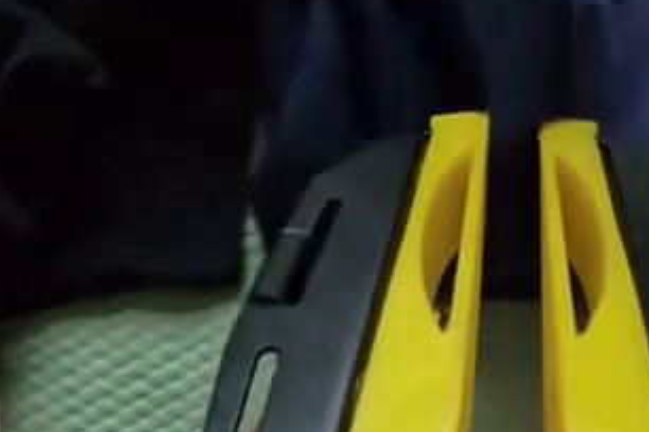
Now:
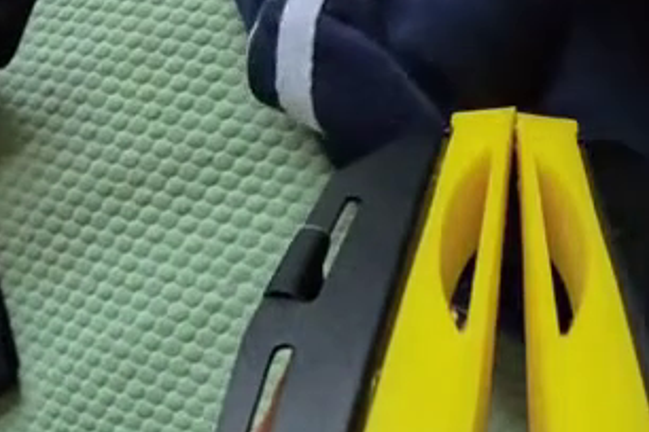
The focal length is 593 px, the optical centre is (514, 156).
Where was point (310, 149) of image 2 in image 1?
hidden
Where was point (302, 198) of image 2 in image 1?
hidden
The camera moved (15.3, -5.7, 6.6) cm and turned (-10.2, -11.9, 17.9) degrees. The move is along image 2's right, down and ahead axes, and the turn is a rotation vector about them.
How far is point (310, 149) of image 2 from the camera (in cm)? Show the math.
Same point in image 1: hidden, so can't triangulate
Estimated depth ≈ 21.7 cm
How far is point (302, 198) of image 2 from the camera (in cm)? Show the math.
Same point in image 1: hidden, so can't triangulate
Estimated depth ≈ 21.4 cm
